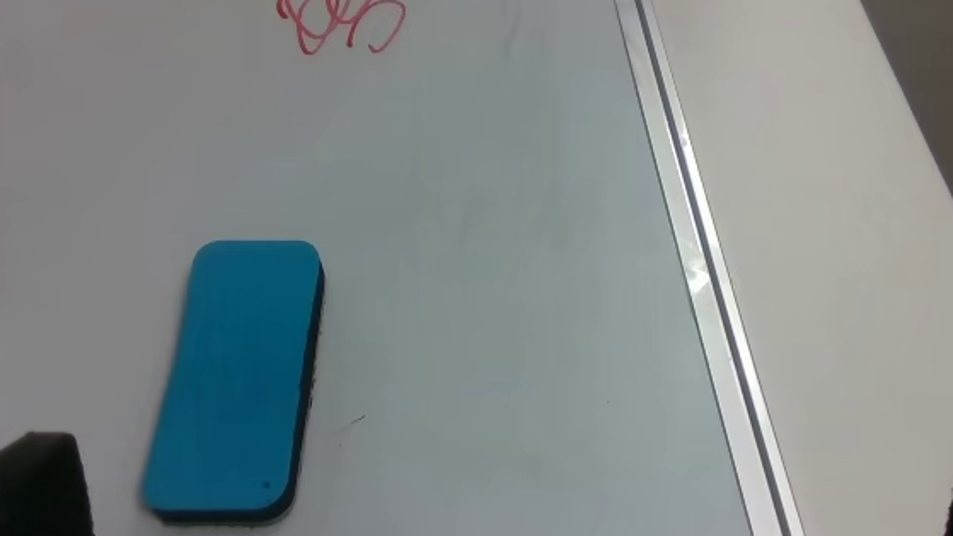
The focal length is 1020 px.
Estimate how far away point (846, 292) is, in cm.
44.4
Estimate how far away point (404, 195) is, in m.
0.49
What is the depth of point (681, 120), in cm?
51.0
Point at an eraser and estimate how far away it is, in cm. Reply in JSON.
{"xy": [234, 381], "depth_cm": 40.6}
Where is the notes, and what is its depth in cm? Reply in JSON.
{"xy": [340, 5], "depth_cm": 57.3}
